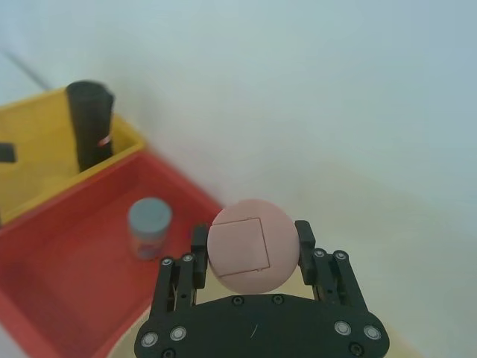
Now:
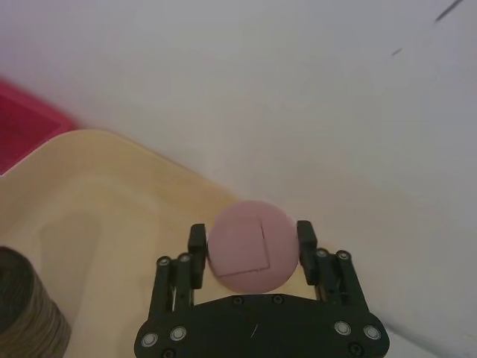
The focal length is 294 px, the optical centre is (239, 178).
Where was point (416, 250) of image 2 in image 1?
out of view
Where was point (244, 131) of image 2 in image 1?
[391, 270]
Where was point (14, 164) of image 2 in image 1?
hidden
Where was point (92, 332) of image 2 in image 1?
out of view
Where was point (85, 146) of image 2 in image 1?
hidden
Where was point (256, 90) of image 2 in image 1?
[416, 247]
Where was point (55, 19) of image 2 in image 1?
[248, 153]
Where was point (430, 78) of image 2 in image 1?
out of view
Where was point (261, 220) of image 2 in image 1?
moved
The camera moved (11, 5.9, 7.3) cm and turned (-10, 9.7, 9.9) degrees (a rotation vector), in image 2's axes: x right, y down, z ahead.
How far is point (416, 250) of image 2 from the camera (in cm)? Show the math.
Same point in image 1: out of view, so can't triangulate
Depth by eye: about 27.4 cm
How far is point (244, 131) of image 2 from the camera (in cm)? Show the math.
Same point in image 1: (391, 270)
Lens distortion: small
Corrected for the turn = (391, 270) rotated by (10, -9.7, -9.9) degrees = (337, 191)
Disparity in x = 337 - 244 = 93 px
Pixels from centre = 337 - 239 = 98 px
Depth = (focal length * move right - pixels from centre * move ahead) / disparity = (294 * 11 - 98 * 7.3) / 93 = (3234 - 715.4) / 93 = 2518.6 / 93 = 27.1 cm
